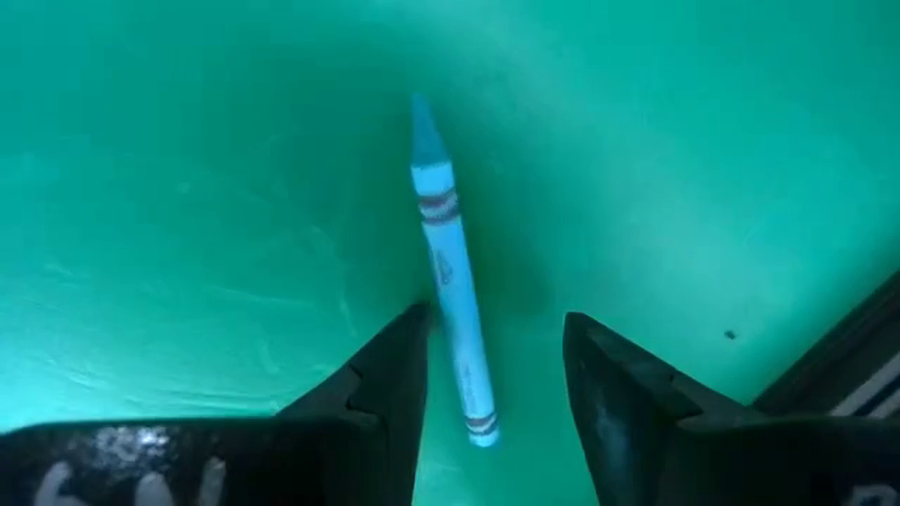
1. Looking at the image, how far left or right of the fingertips is the blue crayon at 450,274 in centimeters? Use signs: + is left.
1.1
2. How far back from the lens is the blue crayon at 450,274 in centimeters?
10.9
